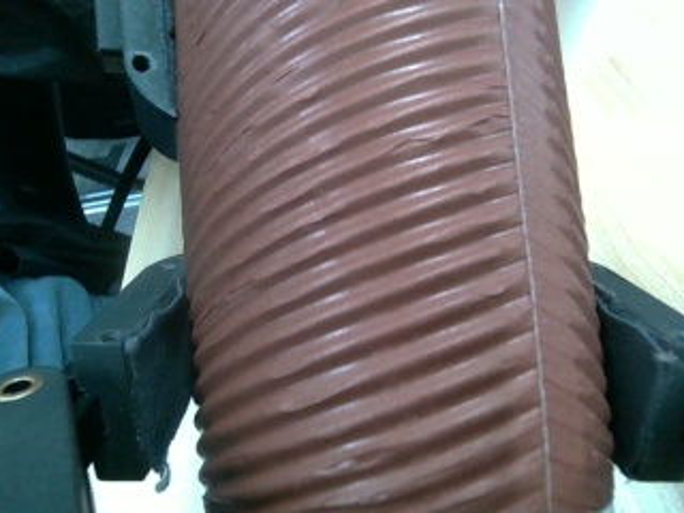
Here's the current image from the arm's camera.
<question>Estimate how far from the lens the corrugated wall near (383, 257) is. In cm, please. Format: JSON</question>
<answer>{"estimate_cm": 5.9}</answer>
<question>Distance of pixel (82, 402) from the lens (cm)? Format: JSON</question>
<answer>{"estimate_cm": 6.5}</answer>
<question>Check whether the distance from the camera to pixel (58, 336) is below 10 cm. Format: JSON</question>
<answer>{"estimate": false}</answer>
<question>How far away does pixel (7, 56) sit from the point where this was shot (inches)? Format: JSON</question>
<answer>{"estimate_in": 10.9}</answer>
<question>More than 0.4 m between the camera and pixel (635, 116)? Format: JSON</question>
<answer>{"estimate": false}</answer>
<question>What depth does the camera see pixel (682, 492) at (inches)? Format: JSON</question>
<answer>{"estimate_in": 6.4}</answer>
